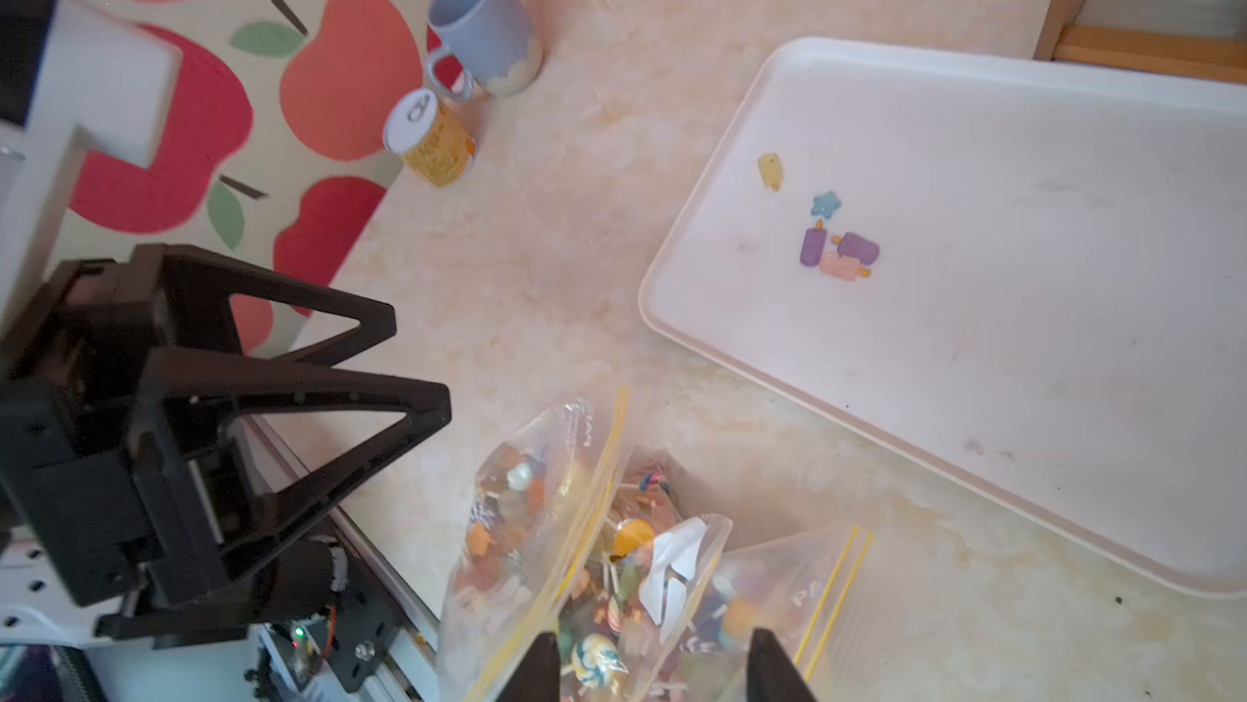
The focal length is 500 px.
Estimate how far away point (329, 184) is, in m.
0.610
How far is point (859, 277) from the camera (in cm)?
35.2
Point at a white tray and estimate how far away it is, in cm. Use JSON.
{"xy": [1089, 342], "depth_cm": 28.8}
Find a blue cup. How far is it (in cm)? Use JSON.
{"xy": [479, 19], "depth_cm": 48.6}
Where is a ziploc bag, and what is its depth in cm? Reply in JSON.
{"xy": [533, 477], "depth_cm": 30.5}
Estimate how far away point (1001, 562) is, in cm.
27.6
